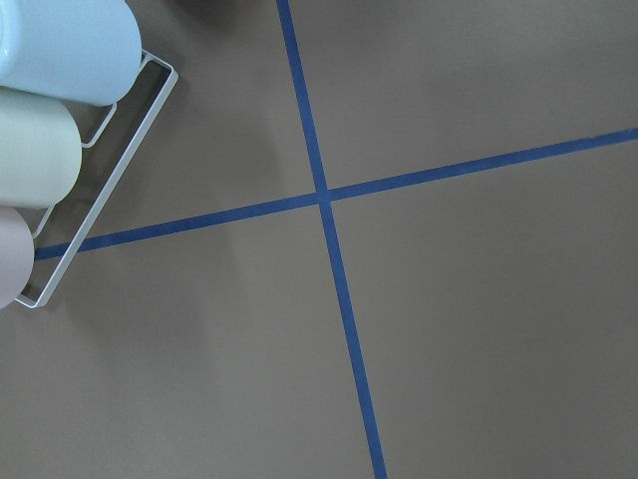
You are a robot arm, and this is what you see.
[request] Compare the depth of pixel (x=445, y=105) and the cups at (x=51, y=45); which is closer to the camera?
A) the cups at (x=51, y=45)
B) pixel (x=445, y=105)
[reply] A) the cups at (x=51, y=45)
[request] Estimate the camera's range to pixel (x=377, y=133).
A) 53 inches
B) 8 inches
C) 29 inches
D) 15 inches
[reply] D) 15 inches
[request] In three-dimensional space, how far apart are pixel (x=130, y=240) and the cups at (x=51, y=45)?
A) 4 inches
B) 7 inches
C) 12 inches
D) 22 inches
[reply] B) 7 inches
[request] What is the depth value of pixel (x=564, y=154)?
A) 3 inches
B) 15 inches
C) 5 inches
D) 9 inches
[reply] B) 15 inches
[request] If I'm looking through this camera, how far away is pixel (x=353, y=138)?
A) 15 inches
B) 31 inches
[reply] A) 15 inches
